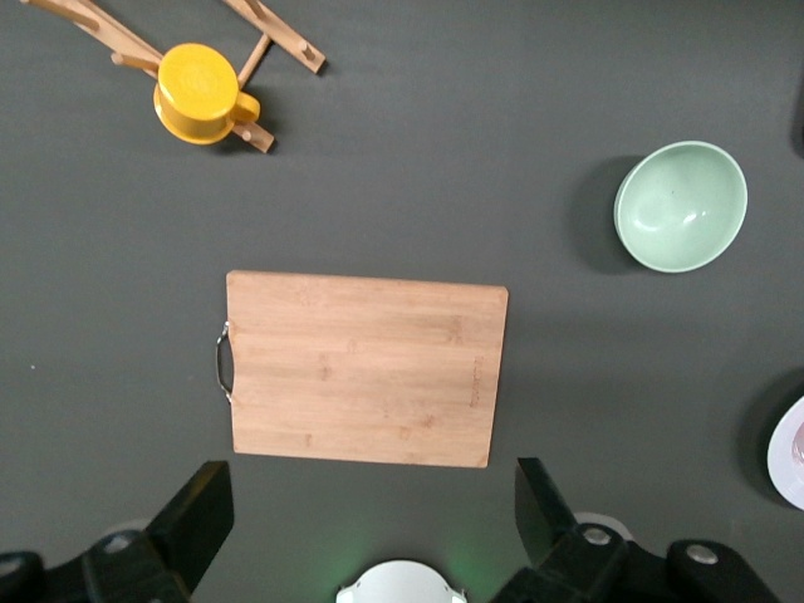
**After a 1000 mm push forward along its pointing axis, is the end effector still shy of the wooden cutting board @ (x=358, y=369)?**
no

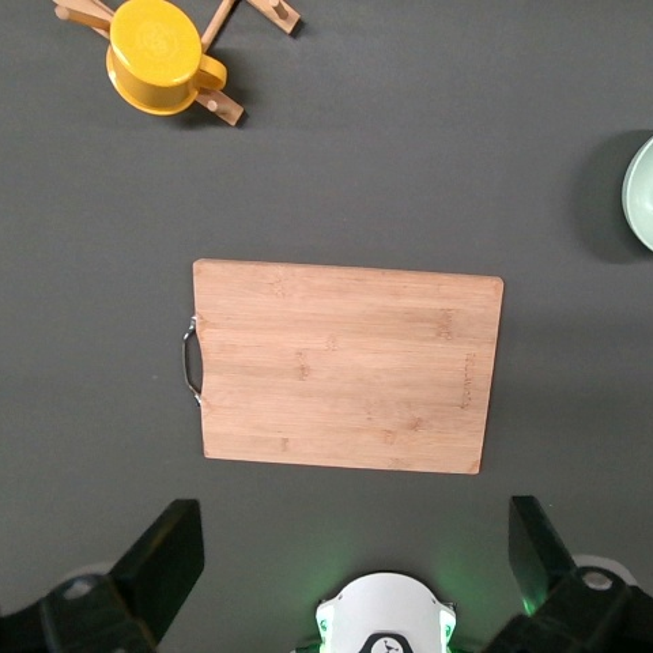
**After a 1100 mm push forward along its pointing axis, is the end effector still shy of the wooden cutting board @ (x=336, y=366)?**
no

